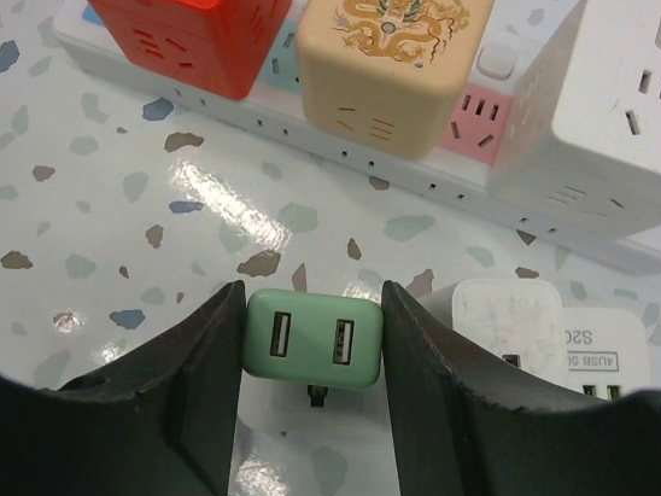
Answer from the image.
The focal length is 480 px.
1. Which of the green plug or the white adapter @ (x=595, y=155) does not have the other one to its right, from the camera's view?
A: the green plug B: the white adapter
B: the white adapter
2. Would cropping away the left half of the photo leave the white adapter in it?
A: no B: yes
B: yes
3. In a left-to-right mirrored copy of this picture, which half holds the power strip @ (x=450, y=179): left or right?
A: right B: left
B: left
4. If the aim is to nudge the power strip so it ends up further from the green plug, should the gripper contact the power strip on its right or left side from the camera's perspective?
A: right B: left
B: left
5. If depth is the z coordinate along the optical axis, pointing away from the lens, is the depth of the power strip lower than that of the green plug?
A: yes B: no
B: no
6. After applying np.flipud to the image, which would appear higher, the green plug or the power strip?
A: the power strip B: the green plug
B: the green plug
